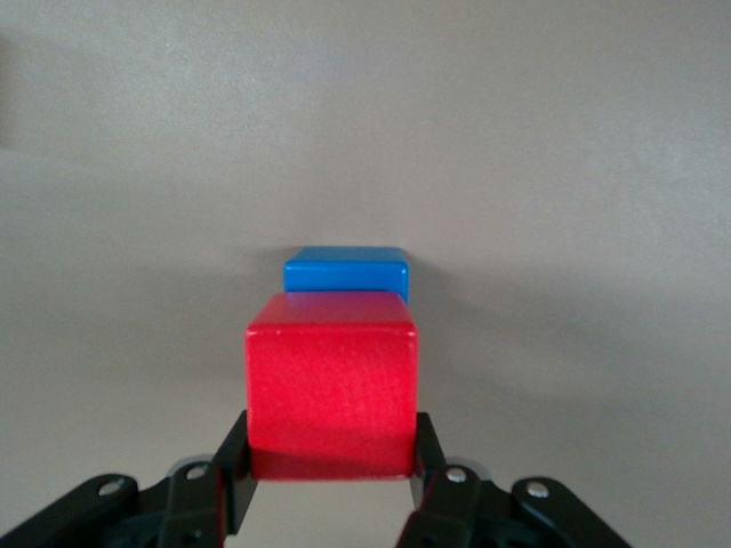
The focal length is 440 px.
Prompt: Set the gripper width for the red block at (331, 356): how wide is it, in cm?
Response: Best guess: 5.0 cm.

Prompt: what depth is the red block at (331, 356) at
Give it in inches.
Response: It's roughly 5.1 in from the lens.

